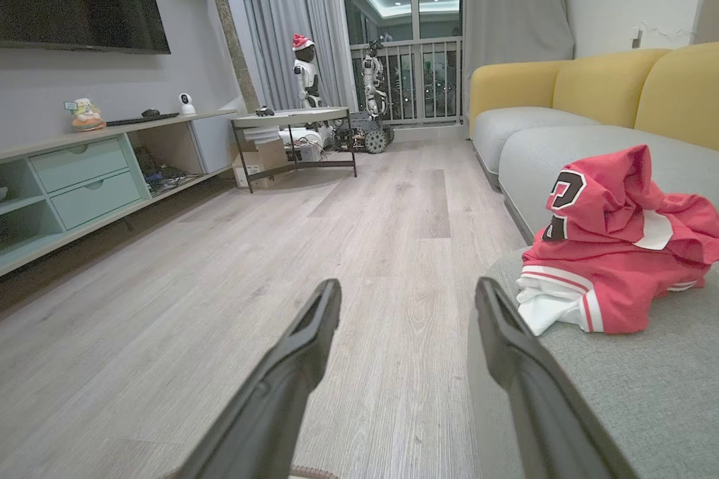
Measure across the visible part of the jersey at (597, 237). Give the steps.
Real size ~ 15.2 cm
Edge pixels: (554, 184), (650, 302)
Size in the image = sqrt((650 - 554)**2 + (302 - 184)**2) = 152 px
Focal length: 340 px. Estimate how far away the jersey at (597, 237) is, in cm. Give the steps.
Depth = focal length * real size / size in the image = 340 * 15.2 / 152 = 34.0 cm
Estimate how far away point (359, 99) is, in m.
3.725
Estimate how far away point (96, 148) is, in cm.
139.2
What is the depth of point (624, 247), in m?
0.353
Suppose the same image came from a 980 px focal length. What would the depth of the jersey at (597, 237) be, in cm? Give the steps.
Depth = focal length * real size / size in the image = 980 * 15.2 / 152 = 98.0 cm
